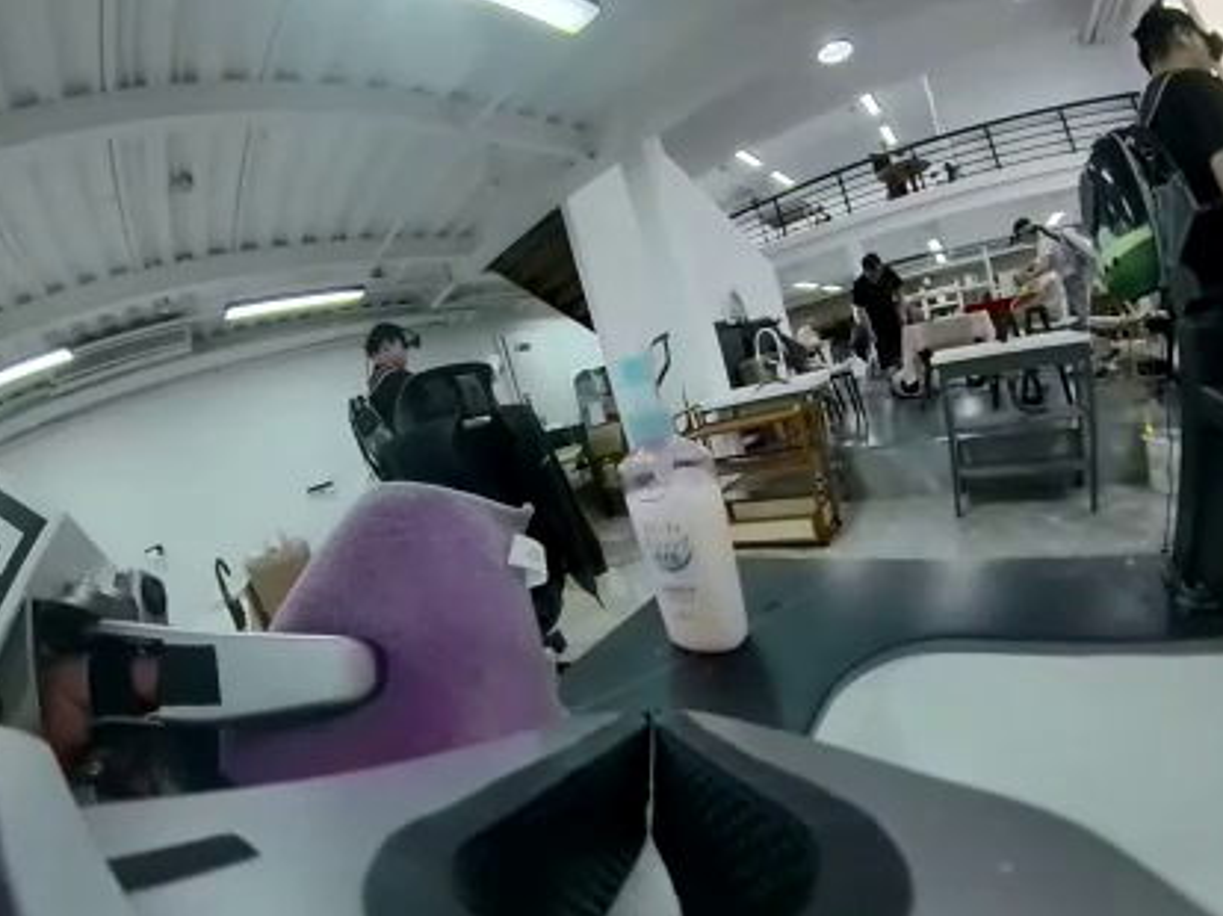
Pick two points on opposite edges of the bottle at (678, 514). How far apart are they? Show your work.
Physical size: about 19.0 cm
Endpoints: (632, 358), (720, 652)
Size in the image = sqrt((720 - 632)^2 + (652 - 358)^2) = 307 px
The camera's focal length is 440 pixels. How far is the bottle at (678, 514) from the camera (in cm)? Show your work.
Depth = focal length * physical size / size in the image = 440 * 19.0 / 307 = 27.2 cm
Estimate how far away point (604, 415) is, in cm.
440.9
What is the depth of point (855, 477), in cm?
253.9
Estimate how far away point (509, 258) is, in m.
4.142
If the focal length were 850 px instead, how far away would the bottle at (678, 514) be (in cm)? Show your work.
Depth = focal length * physical size / size in the image = 850 * 19.0 / 307 = 52.6 cm
